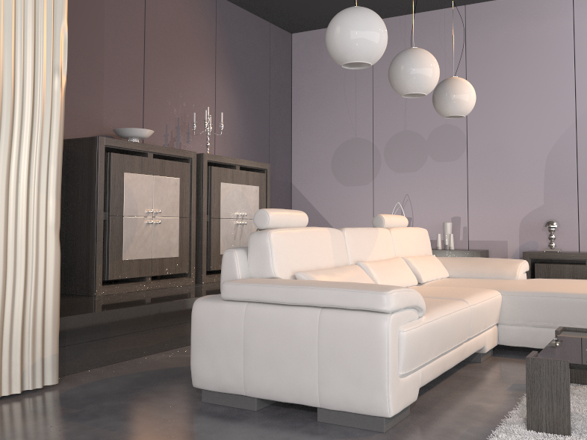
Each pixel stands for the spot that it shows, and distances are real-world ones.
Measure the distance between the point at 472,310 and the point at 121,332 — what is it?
6.33 feet

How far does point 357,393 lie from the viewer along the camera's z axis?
254cm

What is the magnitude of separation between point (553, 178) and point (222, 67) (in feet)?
10.8

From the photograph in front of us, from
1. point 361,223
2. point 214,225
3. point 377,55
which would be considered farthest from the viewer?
point 361,223

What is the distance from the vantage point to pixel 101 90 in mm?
4969

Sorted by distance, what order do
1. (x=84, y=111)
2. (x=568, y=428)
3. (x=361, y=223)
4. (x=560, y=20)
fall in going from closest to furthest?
(x=568, y=428) → (x=84, y=111) → (x=560, y=20) → (x=361, y=223)

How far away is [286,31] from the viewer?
7.46 m

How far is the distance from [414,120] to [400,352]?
461cm

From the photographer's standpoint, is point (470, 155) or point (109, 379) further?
point (470, 155)

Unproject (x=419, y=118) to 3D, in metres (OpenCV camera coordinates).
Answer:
(1.30, -1.05, 6.81)

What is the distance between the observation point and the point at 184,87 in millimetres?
5853

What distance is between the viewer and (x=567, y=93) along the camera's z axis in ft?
20.1

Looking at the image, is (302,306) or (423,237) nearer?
(302,306)

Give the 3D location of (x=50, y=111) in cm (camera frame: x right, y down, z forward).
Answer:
(-116, -52, 312)

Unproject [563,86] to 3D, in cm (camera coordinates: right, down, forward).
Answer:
(251, -124, 614)

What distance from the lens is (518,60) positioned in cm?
633

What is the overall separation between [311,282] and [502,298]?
1.78 metres

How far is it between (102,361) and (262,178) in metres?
2.93

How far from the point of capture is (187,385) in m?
3.24

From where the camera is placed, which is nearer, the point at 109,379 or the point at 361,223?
the point at 109,379

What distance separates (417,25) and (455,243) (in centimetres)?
230

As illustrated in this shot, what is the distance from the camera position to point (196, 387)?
293 centimetres

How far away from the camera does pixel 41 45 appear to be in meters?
3.08
